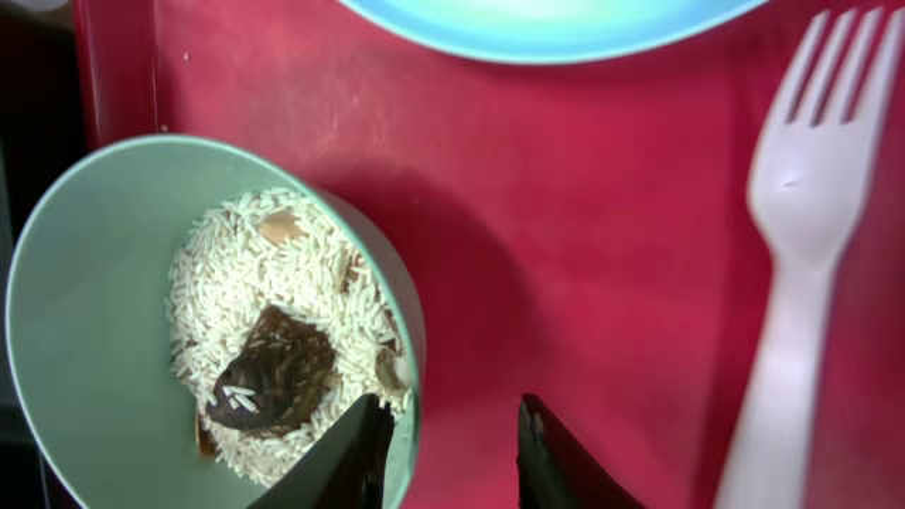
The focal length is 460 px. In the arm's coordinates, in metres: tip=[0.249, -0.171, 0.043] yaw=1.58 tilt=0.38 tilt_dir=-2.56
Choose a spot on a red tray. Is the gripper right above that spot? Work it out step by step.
Red tray: pixel (545, 181)
Where the gripper would land: (485, 341)
Gap right in the image ≈ 0.016 m
Gap up in the image ≈ 0.050 m
Image right, in the arm's axes = (cos(yaw), sin(yaw)) = (cos(1.58), sin(1.58)) = (-0.009, 1.000)
Image up, in the arm's axes = (-sin(yaw), cos(yaw)) = (-1.000, -0.009)
Move = gap right × image right + gap up × image up = 0.016 × (-0.009, 1.000) + 0.050 × (-1.000, -0.009) = (-0.050, 0.016) m
New position = tip + move = (0.249, -0.171) + (-0.050, 0.016) = (0.199, -0.155) m
Distance to move = √((-0.050)² + 0.016²) = 0.052 m
Lined up (within 0.02 m)? 0.052 ≥ 0.02, so no
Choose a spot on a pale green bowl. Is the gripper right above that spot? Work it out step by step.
Pale green bowl: pixel (105, 400)
Where the gripper would land: (485, 341)
Gap right in the image ≈ -0.111 m
Gap up in the image ≈ -0.017 m
Image right, in the arm's axes = (cos(yaw), sin(yaw)) = (cos(1.58), sin(1.58)) = (-0.009, 1.000)
Image up, in the arm's axes = (-sin(yaw), cos(yaw)) = (-1.000, -0.009)
Move = gap right × image right + gap up × image up = -0.111 × (-0.009, 1.000) + (-0.017) × (-1.000, -0.009) = (0.018, -0.111) m
New position = tip + move = (0.249, -0.171) + (0.018, -0.111) = (0.267, -0.282) m
Distance to move = √(0.018² + (-0.111)²) = 0.112 m
Lined up (within 0.02 m)? 0.112 ≥ 0.02, so no
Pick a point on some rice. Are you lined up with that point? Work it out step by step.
Rice: pixel (236, 275)
Where the gripper would land: (485, 341)
Gap right in the image ≈ -0.078 m
Gap up in the image ≈ 0.020 m
Image right, in the arm's axes = (cos(yaw), sin(yaw)) = (cos(1.58), sin(1.58)) = (-0.009, 1.000)
Image up, in the arm's axes = (-sin(yaw), cos(yaw)) = (-1.000, -0.009)
Move = gap right × image right + gap up × image up = -0.078 × (-0.009, 1.000) + 0.020 × (-1.000, -0.009) = (-0.019, -0.078) m
New position = tip + move = (0.249, -0.171) + (-0.019, -0.078) = (0.230, -0.249) m
Distance to move = √((-0.019)² + (-0.078)²) = 0.080 m
Lined up (within 0.02 m)? 0.080 ≥ 0.02, so no
